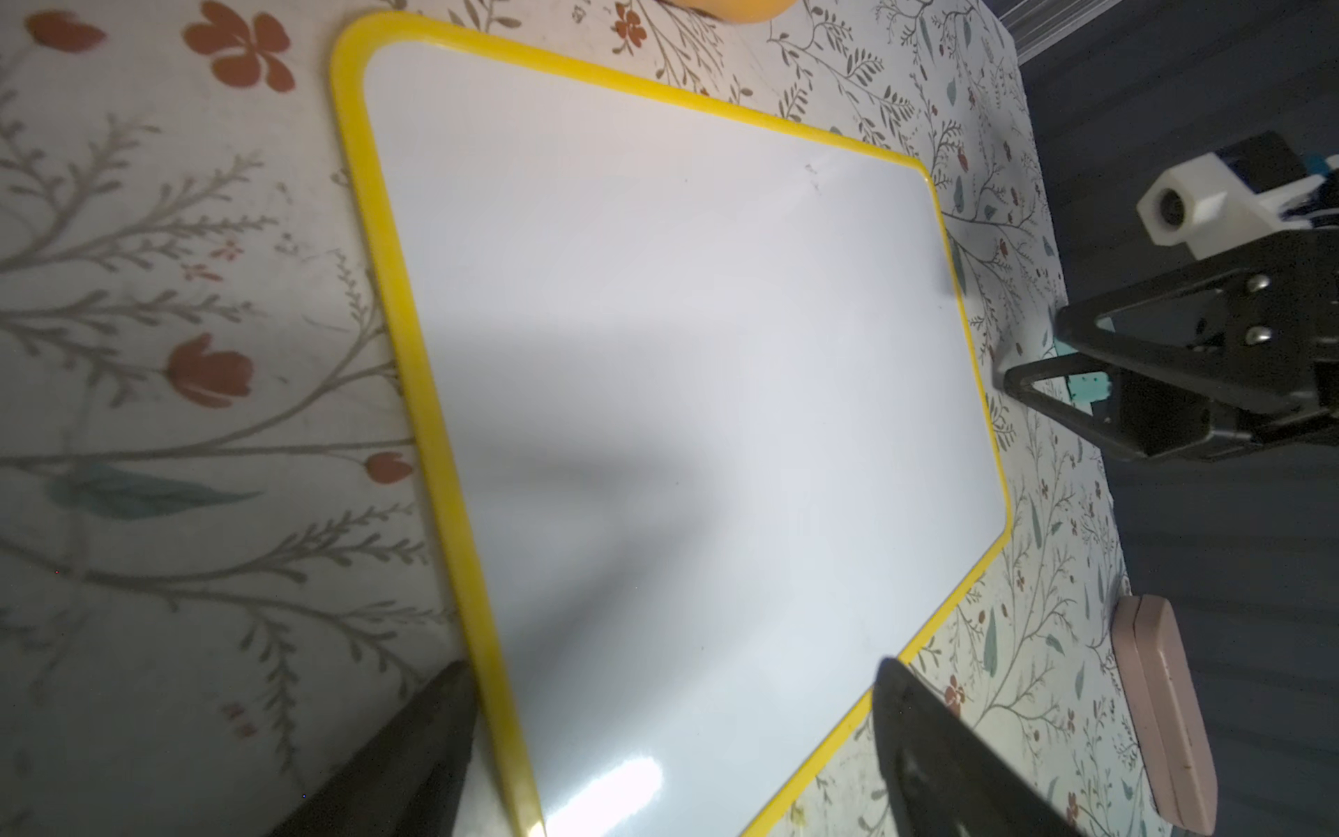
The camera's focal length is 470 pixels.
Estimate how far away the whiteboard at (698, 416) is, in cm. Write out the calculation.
True size ≈ 22.0 cm
Edge pixels: (616, 73), (792, 801)
Size in pixels = √((792 − 616)² + (801 − 73)²) = 749 px
Depth = focal length × true size ÷ size in pixels = 470 × 22.0 ÷ 749 = 13.8 cm
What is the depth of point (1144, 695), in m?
0.371
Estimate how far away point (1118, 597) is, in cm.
41.2
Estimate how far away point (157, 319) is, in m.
0.078
